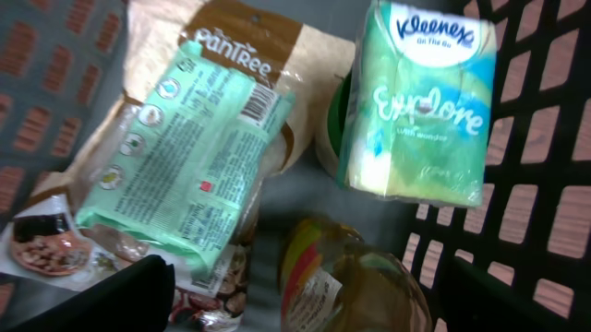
Sorting the teal packet seen at (167, 195) and the bottle seen at (349, 289) by pixel row counted from the top, smallest first, which ends up first in the list: the teal packet seen at (167, 195) or the bottle seen at (349, 289)? the teal packet
If someone looked at this image through the back of the sheet, on which side of the teal packet seen at (167, 195) would they see the bottle seen at (349, 289), left or right? left
Camera's view: is rightward or leftward the way to push the teal packet seen at (167, 195) so it ends up touching the bottle seen at (349, 289)? rightward
Which would a lidar pulse from the camera bounce back from sooner: the teal packet seen at (167, 195) or the bottle seen at (349, 289)? the bottle
In a y-up frame laid over the photo, is the y component of the offset vector from the teal packet seen at (167, 195) toward the bottle seen at (349, 289) negative or positive? negative
